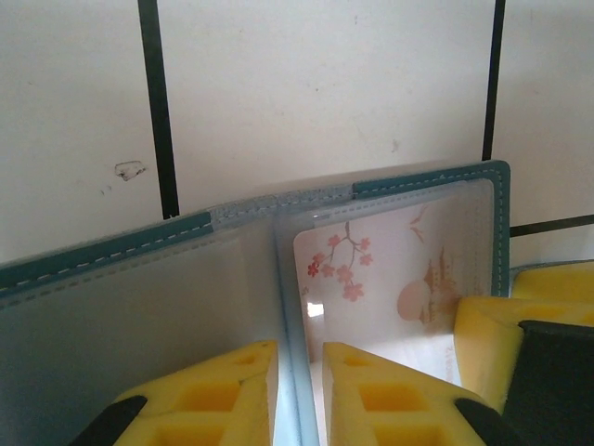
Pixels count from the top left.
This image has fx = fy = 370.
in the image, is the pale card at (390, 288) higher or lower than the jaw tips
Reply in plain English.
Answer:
In the image, the pale card at (390, 288) appears higher than the jaw tips.
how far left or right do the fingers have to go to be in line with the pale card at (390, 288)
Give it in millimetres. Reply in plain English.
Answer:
With respect to the gripper tips, the lateral displacement of the pale card at (390, 288) is 27mm to the right.
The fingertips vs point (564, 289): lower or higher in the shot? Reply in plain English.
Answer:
The fingertips are lower in the shot.
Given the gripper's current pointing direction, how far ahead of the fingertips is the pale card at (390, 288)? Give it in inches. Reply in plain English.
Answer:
The gripper's remaining advance to be level with the pale card at (390, 288) is 0.8in.
